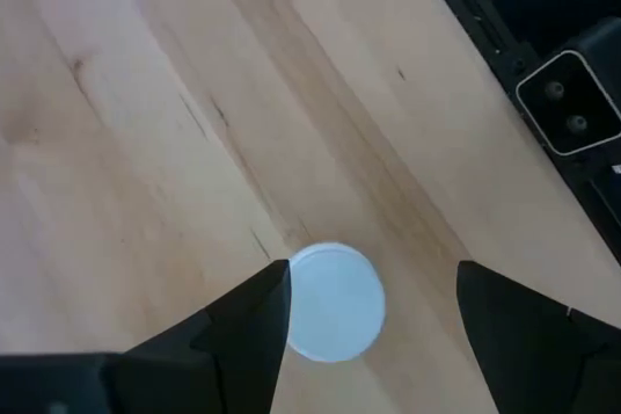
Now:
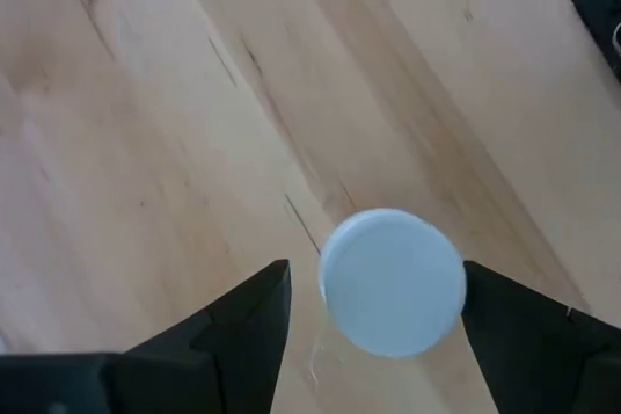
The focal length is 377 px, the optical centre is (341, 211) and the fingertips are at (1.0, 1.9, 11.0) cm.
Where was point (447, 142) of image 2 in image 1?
[389, 182]
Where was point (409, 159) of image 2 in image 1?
[357, 198]
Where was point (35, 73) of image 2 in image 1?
[26, 129]
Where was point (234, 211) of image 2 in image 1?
[207, 245]
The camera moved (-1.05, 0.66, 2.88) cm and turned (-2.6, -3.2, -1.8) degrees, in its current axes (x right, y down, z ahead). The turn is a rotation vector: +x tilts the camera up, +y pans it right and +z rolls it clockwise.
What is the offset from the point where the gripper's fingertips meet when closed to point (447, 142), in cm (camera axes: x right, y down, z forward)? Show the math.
Same point in image 1: (389, 182)
Lens distortion: small
Without the rotation = (389, 182) rotated by (2.6, 3.2, 1.8) degrees = (412, 166)
Parallax in x = 412 - 447 = -35 px
Pixels from centre = 412 - 341 = 71 px
Depth = (focal length × move right - pixels from centre × move ahead) / parallax = (377 × (-1.05) - 71 × 2.88) / (-35) = (-395.85 - 204.48) / (-35) = -600.33 / (-35) = 17.2 cm
Right of the camera = (x - centre x) × depth / focal length = (447 - 341) × 17.2 / 377 = 4.8 cm
Down from the camera = (y - centre y) × depth / focal length = (142 - 211) × 17.2 / 377 = -3.1 cm
From the fingertips = (right, down, depth) - fingertips = (4.8, -3.1, 17.2) - (1.0, 1.9, 11.0) = (3.8, -5.0, 6.2) cm
Would the fingertips close on that exact spot? no
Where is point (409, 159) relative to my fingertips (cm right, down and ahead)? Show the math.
Same point in image 1: (357, 198)
Lens distortion: small
Without the rotation = (357, 198) rotated by (2.6, 3.2, 1.8) degrees = (379, 182)
Parallax in x = 379 - 409 = -30 px
Pixels from centre = 379 - 341 = 38 px
Depth = (focal length × move right - pixels from centre × move ahead) / parallax = (377 × (-1.05) - 38 × 2.88) / (-30) = (-395.85 - 109.44) / (-30) = -505.29 / (-30) = 16.8 cm
Right of the camera = (x - centre x) × depth / focal length = (409 - 341) × 16.8 / 377 = 3.0 cm
Down from the camera = (y - centre y) × depth / focal length = (159 - 211) × 16.8 / 377 = -2.3 cm
From the fingertips = (right, down, depth) - fingertips = (3.0, -2.3, 16.8) - (1.0, 1.9, 11.0) = (2.0, -4.2, 5.8) cm
Would the fingertips close on that exact spot? no
